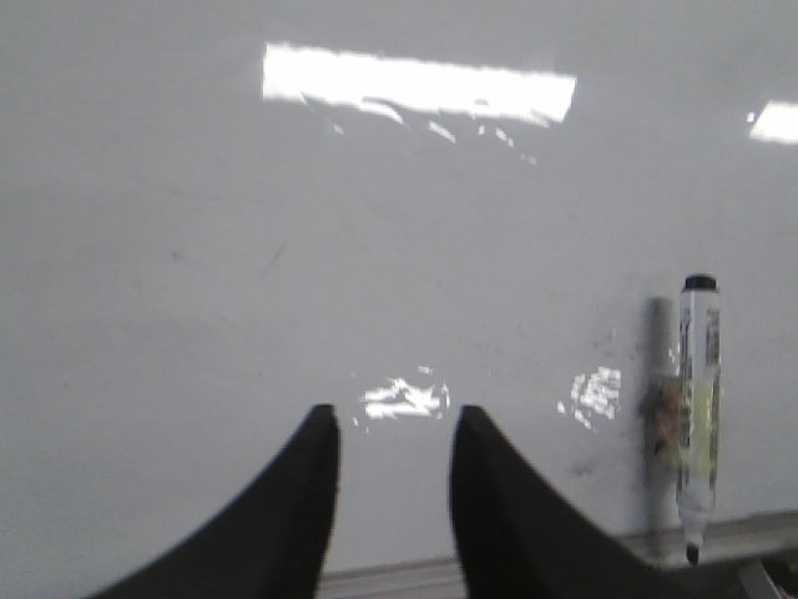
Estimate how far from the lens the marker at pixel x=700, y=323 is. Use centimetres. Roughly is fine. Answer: 28 centimetres or so.
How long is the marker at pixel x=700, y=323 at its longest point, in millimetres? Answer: I make the marker at pixel x=700, y=323 about 134 millimetres.
